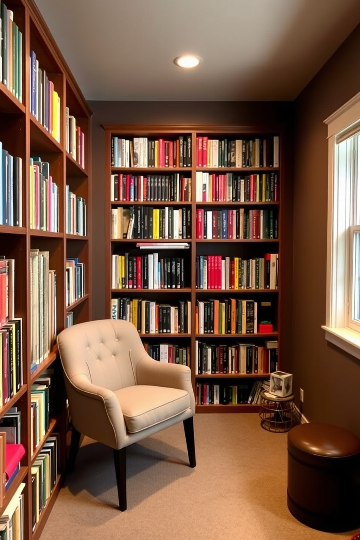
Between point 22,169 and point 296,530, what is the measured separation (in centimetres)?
207

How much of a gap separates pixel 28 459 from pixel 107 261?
1.78 meters

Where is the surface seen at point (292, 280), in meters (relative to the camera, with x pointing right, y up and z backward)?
(0.93, -0.09, -3.28)

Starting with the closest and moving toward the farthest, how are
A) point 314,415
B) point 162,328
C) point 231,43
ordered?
1. point 231,43
2. point 314,415
3. point 162,328

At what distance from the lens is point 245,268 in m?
3.27

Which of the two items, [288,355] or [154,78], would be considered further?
[288,355]

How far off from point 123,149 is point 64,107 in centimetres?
92

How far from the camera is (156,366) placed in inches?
103

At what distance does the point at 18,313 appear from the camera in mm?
1653

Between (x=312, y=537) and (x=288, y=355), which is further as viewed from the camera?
(x=288, y=355)

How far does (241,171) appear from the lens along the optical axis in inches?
128

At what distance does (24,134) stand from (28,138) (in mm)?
33

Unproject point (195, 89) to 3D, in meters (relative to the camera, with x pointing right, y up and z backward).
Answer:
(0.12, 1.36, -2.97)

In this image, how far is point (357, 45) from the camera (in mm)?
2081

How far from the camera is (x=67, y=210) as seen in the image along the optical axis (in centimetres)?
260

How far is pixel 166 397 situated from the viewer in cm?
228

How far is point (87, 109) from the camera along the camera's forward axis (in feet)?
10.1

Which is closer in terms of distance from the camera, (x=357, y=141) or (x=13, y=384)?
(x=13, y=384)

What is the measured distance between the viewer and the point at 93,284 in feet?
10.7

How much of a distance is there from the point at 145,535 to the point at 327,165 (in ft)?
7.56

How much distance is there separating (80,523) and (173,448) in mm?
866

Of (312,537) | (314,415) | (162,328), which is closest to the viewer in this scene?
(312,537)

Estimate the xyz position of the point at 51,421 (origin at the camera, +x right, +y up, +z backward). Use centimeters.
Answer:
(-70, -82, -216)
